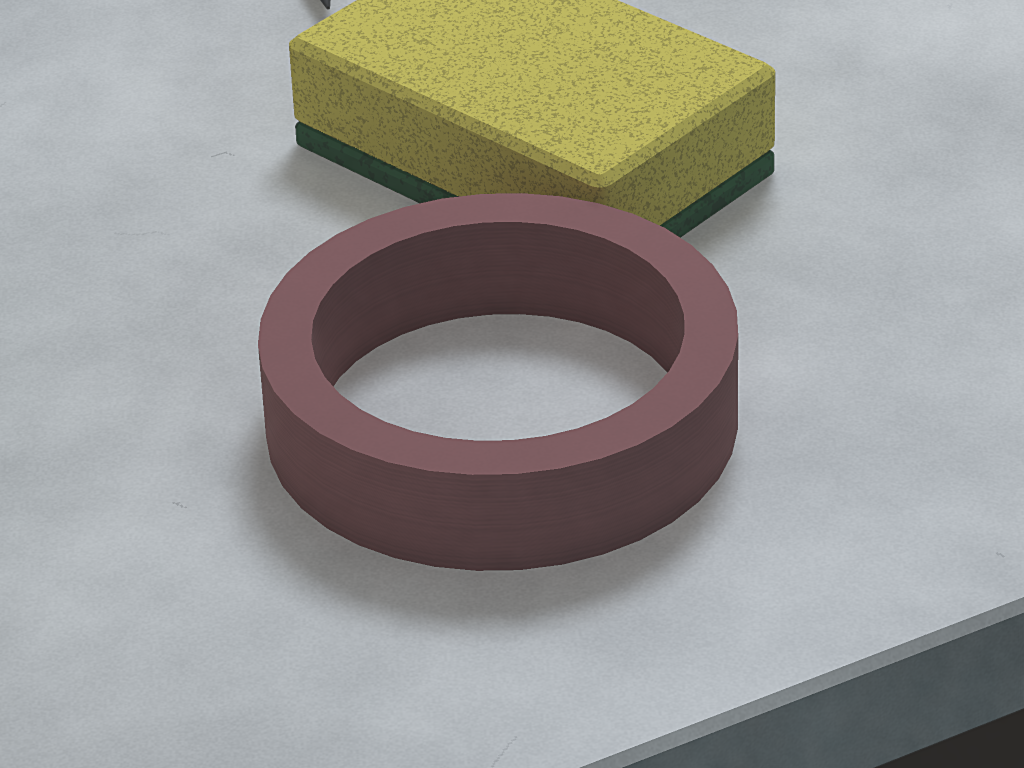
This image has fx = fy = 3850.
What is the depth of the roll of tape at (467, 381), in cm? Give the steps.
Real span ≈ 9.6 cm
Edges: (261, 381), (737, 381)
Apparent span = 737 - 261 = 476 px
Distance from the camera = focal length * real span / apparent span = 3850 * 9.6 / 476 = 77.6 cm
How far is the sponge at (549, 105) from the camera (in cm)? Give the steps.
Real span ≈ 11.0 cm
Edges: (291, 71), (774, 135)
Apparent span = sqrt((774 - 291)^2 + (135 - 71)^2) = 487 px
Distance from the camera = focal length * real span / apparent span = 3850 * 11.0 / 487 = 87.0 cm
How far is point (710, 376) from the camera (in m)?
0.766
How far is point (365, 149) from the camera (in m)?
0.864
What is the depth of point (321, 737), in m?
0.719
